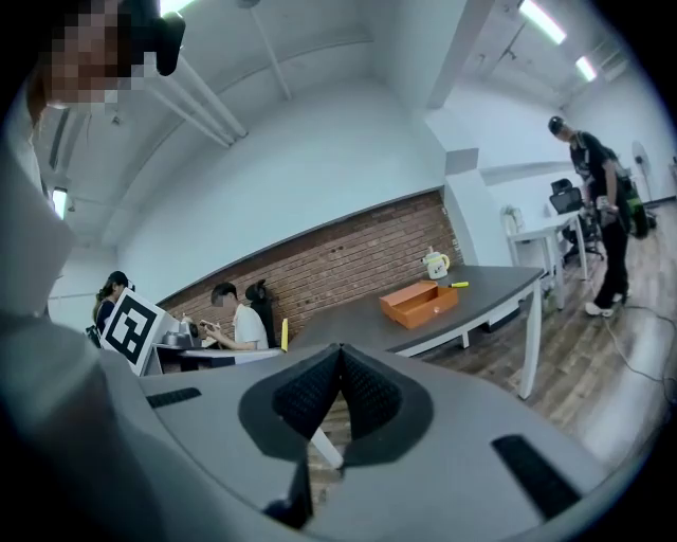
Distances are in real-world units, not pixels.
| point (302, 252) to point (244, 227) straight line | 0.6 metres |
| point (472, 267) z distance from camera | 0.8 metres |
| point (244, 227) depth from viewpoint | 1.3 metres |
| point (454, 363) camera distance | 1.0 metres |
| point (397, 235) depth value | 1.3 metres |
